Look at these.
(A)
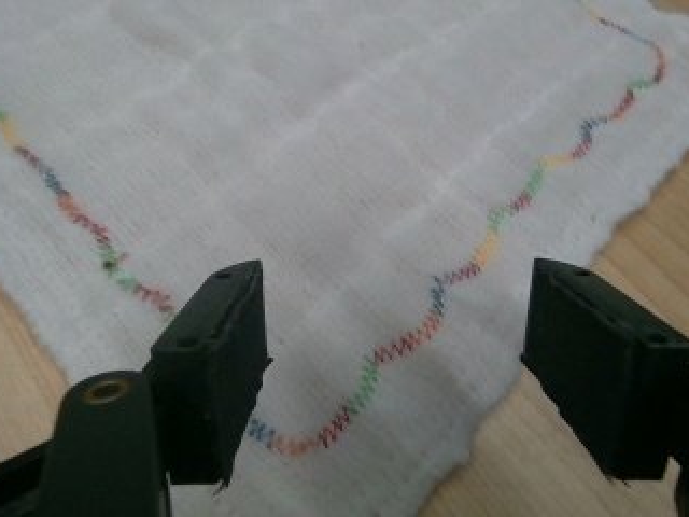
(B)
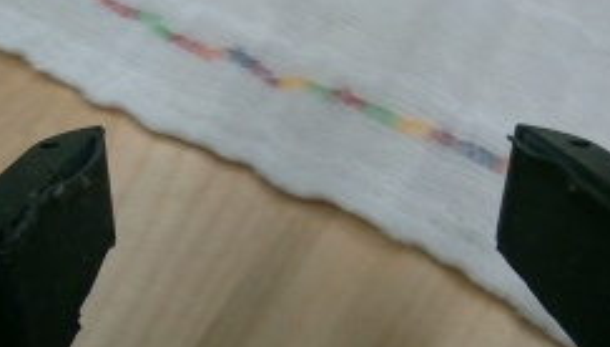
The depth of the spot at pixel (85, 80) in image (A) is 168 millimeters.
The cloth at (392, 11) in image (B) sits 177 millimeters from the camera.
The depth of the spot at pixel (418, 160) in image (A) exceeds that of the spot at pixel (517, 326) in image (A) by 26 millimeters.
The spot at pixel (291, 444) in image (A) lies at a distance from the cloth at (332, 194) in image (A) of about 77 millimeters.
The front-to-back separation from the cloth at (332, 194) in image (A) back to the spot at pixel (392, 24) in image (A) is 42 millimeters.
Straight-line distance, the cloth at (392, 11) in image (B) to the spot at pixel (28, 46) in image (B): 116 millimeters.
